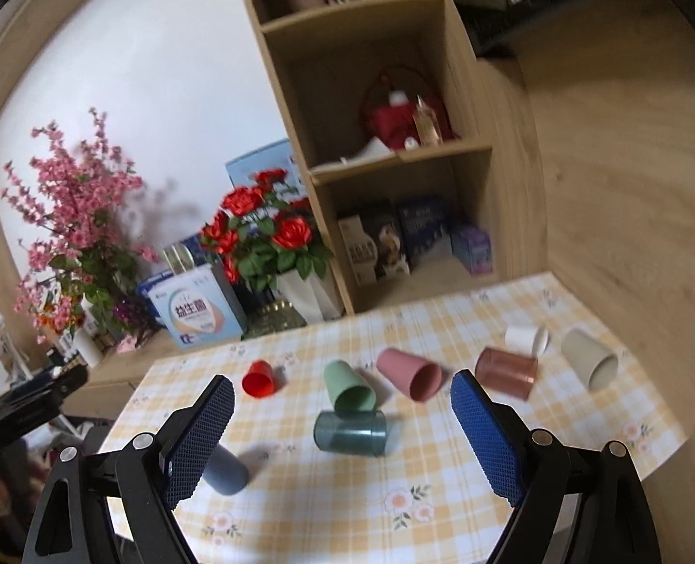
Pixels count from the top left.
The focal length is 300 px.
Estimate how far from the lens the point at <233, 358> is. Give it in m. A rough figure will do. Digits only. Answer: 0.73
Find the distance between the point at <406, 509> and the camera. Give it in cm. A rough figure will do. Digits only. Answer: 30
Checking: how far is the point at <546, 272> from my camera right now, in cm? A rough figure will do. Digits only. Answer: 67
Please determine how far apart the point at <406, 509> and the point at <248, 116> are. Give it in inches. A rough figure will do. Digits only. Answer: 44
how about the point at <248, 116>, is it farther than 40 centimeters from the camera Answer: yes
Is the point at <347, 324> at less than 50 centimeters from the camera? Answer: no
